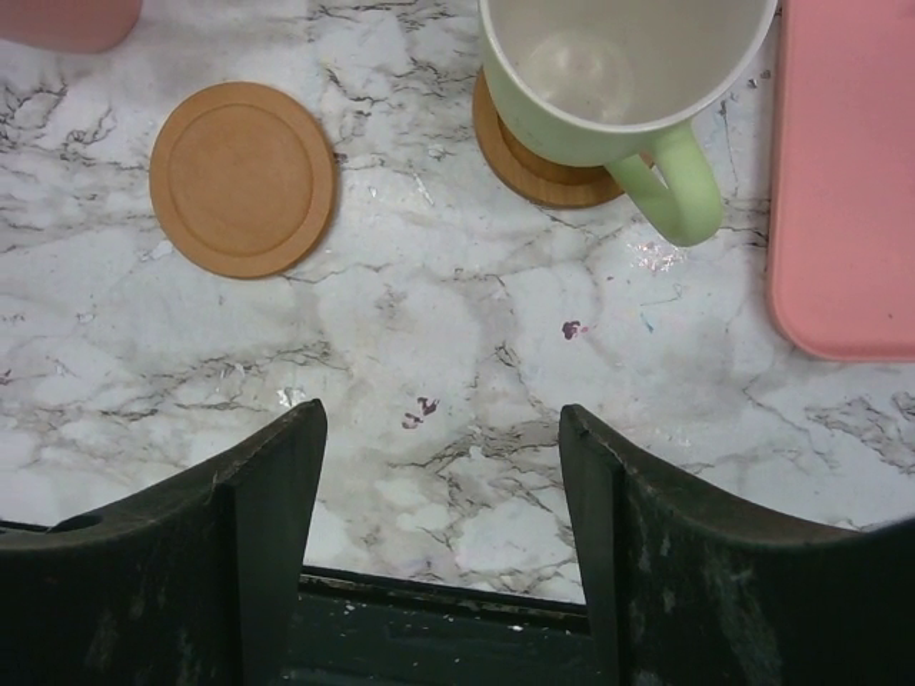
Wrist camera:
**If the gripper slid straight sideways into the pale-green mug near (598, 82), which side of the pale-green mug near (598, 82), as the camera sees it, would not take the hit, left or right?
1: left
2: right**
2

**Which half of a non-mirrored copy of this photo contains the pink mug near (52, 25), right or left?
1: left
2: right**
1

